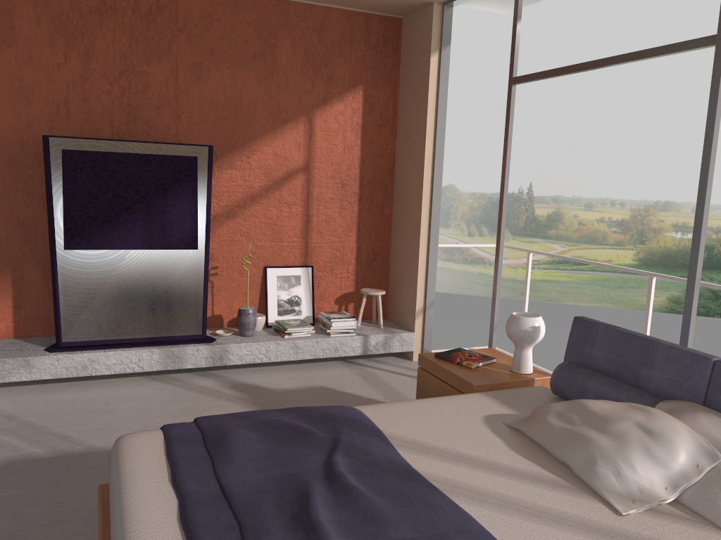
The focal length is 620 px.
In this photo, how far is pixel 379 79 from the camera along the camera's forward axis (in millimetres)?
5826

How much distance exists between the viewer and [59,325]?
4623 mm

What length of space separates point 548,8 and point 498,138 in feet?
14.6

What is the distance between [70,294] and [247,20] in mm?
2668

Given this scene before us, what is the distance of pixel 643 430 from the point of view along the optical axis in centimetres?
234

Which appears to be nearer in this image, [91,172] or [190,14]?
[91,172]

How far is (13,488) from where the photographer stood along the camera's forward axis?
125 inches

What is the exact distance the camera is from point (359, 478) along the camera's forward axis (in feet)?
7.18

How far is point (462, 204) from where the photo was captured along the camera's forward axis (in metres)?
22.2

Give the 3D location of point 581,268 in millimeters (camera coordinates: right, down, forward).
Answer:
(7568, -36, 21339)

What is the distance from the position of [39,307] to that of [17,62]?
1879 mm

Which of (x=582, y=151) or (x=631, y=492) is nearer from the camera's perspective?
(x=631, y=492)

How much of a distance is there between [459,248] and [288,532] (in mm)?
20991

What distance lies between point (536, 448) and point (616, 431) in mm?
342

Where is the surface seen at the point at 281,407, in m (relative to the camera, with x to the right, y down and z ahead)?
(-0.57, 0.98, 4.46)

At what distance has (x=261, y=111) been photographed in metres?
5.44

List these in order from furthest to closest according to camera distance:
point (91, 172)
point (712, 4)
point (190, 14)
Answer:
point (712, 4) > point (190, 14) > point (91, 172)

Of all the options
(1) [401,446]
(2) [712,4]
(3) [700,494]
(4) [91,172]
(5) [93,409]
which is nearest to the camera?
(3) [700,494]

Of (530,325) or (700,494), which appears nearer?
(700,494)

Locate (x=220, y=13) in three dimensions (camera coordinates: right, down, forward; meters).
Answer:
(-1.17, -2.13, 5.19)

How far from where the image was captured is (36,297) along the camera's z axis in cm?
496

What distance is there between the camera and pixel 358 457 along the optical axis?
2355 mm

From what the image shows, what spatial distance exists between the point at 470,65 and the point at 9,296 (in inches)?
760
